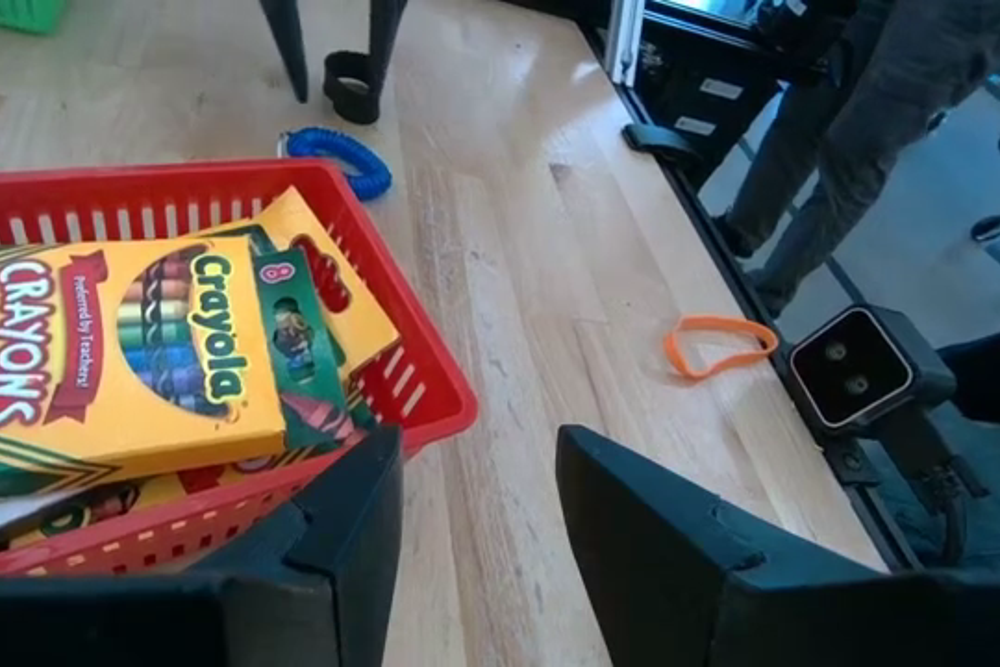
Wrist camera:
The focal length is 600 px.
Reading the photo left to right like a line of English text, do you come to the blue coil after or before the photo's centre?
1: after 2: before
2
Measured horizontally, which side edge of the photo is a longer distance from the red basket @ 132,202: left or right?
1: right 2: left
1
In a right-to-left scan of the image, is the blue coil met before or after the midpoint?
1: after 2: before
1
